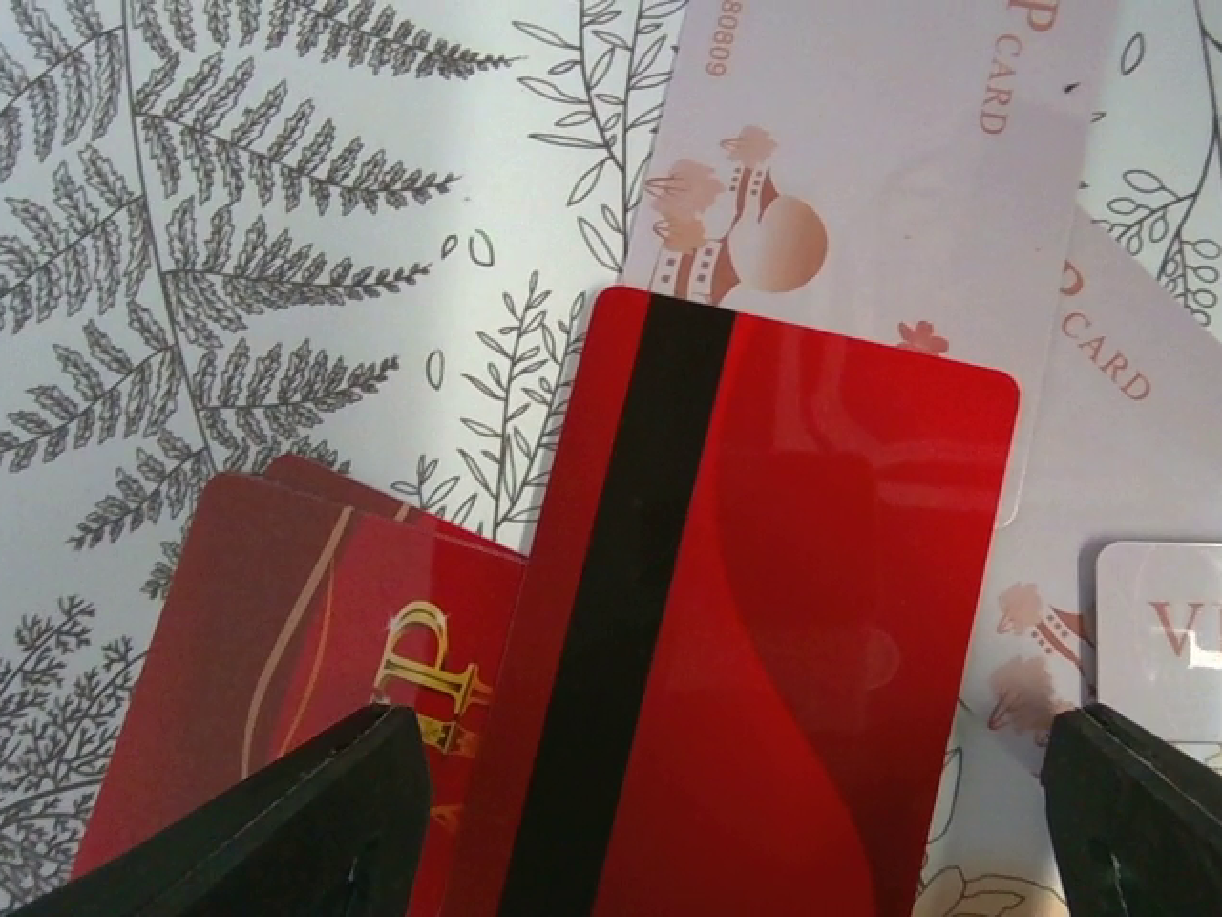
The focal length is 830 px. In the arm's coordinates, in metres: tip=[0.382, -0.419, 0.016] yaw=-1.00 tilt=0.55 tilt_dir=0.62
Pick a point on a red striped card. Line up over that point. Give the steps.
Red striped card: pixel (751, 629)
Spot straight below the gripper: (740, 748)
Gap right in the image ≈ 0.001 m
Gap up in the image ≈ 0.013 m
Image right, in the arm's axes = (cos(yaw), sin(yaw)) = (cos(-1.00), sin(-1.00)) = (0.540, -0.841)
Image up, in the arm's axes = (-sin(yaw), cos(yaw)) = (0.841, 0.540)
Move = gap right × image right + gap up × image up = 0.001 × (0.540, -0.841) + 0.013 × (0.841, 0.540) = (0.011, 0.006) m
Goal = tip + move = (0.382, -0.419) + (0.011, 0.006) = (0.393, -0.413) m
Length of the move = √(0.011² + 0.006²) = 0.013 m
Lined up to begin with (within 0.02 m)? 0.013 < 0.02, so yes
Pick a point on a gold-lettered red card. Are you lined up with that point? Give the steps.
Gold-lettered red card: pixel (293, 671)
Spot straight below the gripper: (740, 748)
Gap right in the image ≈ -0.056 m
Gap up in the image ≈ 0.009 m
Image right, in the arm's axes = (cos(yaw), sin(yaw)) = (cos(-1.00), sin(-1.00)) = (0.540, -0.841)
Image up, in the arm's axes = (-sin(yaw), cos(yaw)) = (0.841, 0.540)
Move = gap right × image right + gap up × image up = -0.056 × (0.540, -0.841) + 0.009 × (0.841, 0.540) = (-0.023, 0.052) m
Goal = tip + move = (0.382, -0.419) + (-0.023, 0.052) = (0.359, -0.367) m
Length of the move = √((-0.023)² + 0.052²) = 0.057 m
Lined up (within 0.02 m)? 0.057 ≥ 0.02, so no
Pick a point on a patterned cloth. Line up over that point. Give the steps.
Patterned cloth: pixel (142, 232)
Spot straight below the gripper: (740, 748)
Gap right in the image ≈ -0.080 m
Gap up in the image ≈ 0.067 m
Image right, in the arm's axes = (cos(yaw), sin(yaw)) = (cos(-1.00), sin(-1.00)) = (0.540, -0.841)
Image up, in the arm's axes = (-sin(yaw), cos(yaw)) = (0.841, 0.540)
Move = gap right × image right + gap up × image up = -0.080 × (0.540, -0.841) + 0.067 × (0.841, 0.540) = (0.013, 0.103) m
Goal = tip + move = (0.382, -0.419) + (0.013, 0.103) = (0.395, -0.316) m
Length of the move = √(0.013² + 0.103²) = 0.104 m
Lined up to begin with (within 0.02 m)? 0.104 ≥ 0.02, so no
